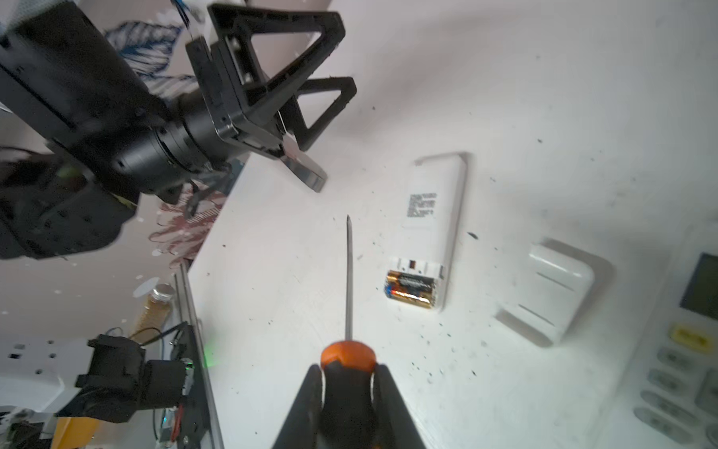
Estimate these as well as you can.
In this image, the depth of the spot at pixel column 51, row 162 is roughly 7.8 inches.
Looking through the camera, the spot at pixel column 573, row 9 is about 9.0 inches away.
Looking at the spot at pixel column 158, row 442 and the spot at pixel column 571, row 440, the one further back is the spot at pixel column 158, row 442.
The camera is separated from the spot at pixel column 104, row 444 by 22.7 inches.
